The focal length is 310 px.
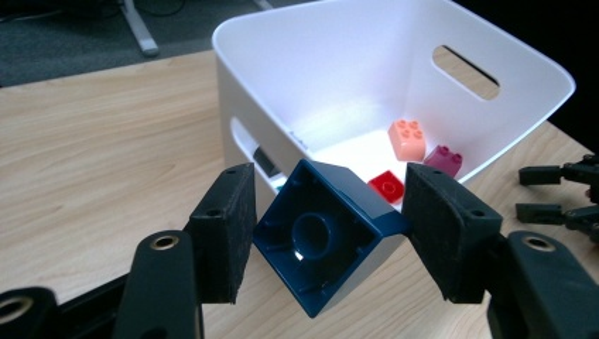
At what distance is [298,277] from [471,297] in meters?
0.043

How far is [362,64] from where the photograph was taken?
1.147ft

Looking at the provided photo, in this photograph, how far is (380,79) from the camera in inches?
14.92

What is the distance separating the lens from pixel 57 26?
1.422 m

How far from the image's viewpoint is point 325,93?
0.346m

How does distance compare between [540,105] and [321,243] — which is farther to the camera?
[540,105]

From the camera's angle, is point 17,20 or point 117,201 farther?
point 17,20

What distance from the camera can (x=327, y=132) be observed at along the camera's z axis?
1.197 ft

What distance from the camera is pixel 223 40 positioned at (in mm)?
212

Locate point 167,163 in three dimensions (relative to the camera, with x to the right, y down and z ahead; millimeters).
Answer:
(-133, -7, 308)

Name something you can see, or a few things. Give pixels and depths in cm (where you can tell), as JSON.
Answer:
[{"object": "dark blue brick", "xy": [325, 235]}, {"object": "tub", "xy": [283, 72], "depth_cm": 28.2}, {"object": "magenta brick", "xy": [444, 158], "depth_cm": 33.3}, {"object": "peach brick", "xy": [408, 139], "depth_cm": 35.7}, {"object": "red brick", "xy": [384, 188]}]

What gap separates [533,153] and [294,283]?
18.72 inches

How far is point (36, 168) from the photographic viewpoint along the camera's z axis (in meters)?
0.279

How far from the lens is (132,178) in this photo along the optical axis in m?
0.291

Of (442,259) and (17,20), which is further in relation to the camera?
(17,20)

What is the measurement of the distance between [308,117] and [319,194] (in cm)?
27.6

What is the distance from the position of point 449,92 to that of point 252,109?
0.855 feet

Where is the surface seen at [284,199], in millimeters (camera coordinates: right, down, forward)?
(-4, 8, 87)
